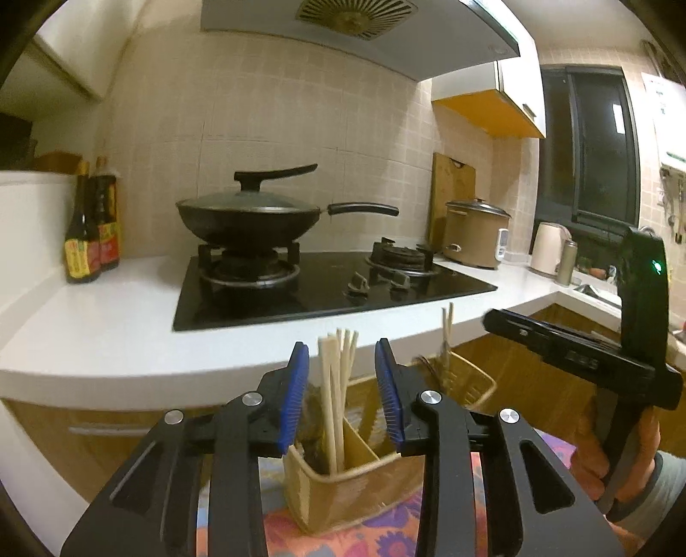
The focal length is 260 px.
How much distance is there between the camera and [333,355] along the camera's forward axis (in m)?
0.173

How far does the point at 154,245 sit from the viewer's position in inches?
25.19

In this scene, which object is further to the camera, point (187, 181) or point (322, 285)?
point (187, 181)

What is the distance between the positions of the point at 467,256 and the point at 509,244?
535 millimetres

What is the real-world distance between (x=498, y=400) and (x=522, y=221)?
974 millimetres

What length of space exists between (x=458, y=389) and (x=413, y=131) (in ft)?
3.375

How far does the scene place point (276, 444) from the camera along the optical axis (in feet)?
0.213

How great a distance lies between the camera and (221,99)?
588 mm

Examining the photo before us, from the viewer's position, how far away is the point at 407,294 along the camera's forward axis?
505 mm

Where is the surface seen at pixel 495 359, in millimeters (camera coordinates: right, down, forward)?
(425, 209, 622)

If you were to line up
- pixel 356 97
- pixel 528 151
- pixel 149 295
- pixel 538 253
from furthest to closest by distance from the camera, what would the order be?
pixel 528 151, pixel 538 253, pixel 356 97, pixel 149 295

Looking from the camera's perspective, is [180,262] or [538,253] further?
[538,253]

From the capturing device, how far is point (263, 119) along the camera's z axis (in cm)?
67.5

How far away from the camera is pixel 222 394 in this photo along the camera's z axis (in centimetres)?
25.0

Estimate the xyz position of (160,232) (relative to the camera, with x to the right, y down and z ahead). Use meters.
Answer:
(-0.543, -0.155, 0.637)

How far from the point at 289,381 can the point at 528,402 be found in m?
1.121

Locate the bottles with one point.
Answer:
(90, 239)

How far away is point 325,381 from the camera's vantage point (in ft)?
0.571
